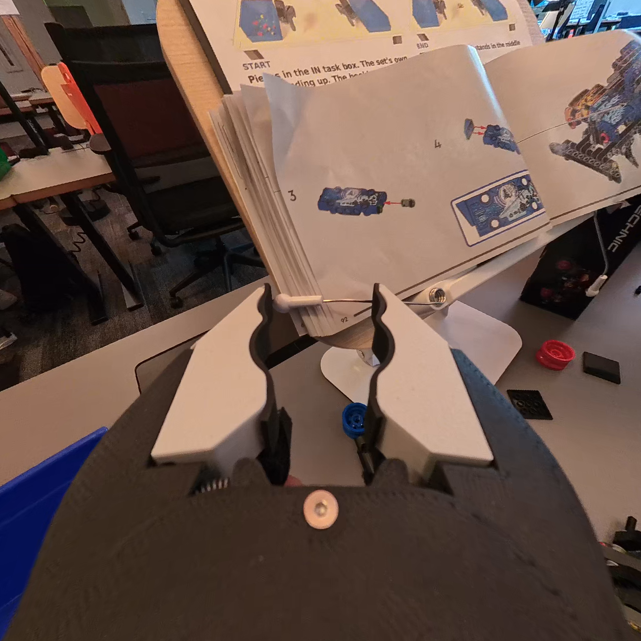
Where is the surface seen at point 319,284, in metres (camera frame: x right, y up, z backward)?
(0.000, 0.019, -0.148)

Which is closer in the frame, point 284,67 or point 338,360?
point 284,67

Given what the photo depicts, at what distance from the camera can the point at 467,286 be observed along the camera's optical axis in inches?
6.66

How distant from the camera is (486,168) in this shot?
169 mm

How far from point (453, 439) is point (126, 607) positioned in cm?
6.5

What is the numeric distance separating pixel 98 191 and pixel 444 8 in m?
3.854

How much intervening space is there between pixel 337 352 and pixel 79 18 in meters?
4.465

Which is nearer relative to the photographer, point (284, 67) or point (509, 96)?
point (284, 67)

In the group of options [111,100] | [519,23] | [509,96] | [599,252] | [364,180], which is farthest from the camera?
[111,100]

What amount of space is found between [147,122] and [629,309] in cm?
126.7

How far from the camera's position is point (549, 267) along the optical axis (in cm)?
35.5

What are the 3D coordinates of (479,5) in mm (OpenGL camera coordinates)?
(130, 256, -221)

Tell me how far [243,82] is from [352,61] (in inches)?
2.99

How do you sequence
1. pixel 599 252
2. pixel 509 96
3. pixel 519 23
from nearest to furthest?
pixel 509 96, pixel 519 23, pixel 599 252

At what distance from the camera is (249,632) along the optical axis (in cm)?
3.8

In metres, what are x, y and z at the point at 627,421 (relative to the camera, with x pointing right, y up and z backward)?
(0.306, -0.101, -0.275)

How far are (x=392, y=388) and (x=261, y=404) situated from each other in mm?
36

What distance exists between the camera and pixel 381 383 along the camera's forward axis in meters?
0.079

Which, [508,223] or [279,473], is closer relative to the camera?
[508,223]

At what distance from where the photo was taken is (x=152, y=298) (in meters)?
1.635

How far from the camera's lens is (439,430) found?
0.066 meters

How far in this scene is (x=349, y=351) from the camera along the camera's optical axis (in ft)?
1.170

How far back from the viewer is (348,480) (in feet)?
0.848
